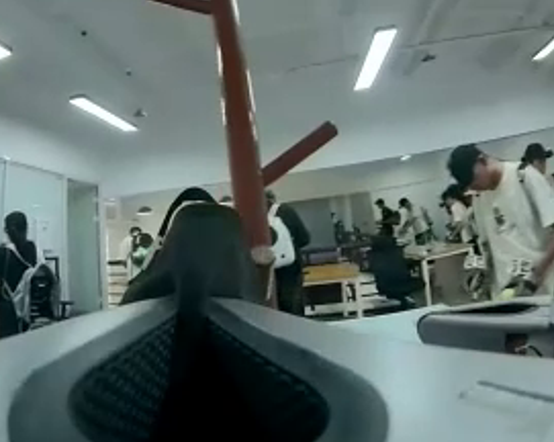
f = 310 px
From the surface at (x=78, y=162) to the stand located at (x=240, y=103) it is 4.9 m.
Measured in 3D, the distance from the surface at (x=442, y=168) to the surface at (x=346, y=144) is 1.6 m.
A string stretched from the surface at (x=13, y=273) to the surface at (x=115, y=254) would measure 3.2 m.
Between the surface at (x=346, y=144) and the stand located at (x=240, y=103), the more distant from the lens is the surface at (x=346, y=144).
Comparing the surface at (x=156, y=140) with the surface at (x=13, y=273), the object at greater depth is the surface at (x=156, y=140).
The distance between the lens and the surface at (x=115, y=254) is 4.9 m.
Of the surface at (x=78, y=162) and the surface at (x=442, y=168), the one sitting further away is the surface at (x=442, y=168).
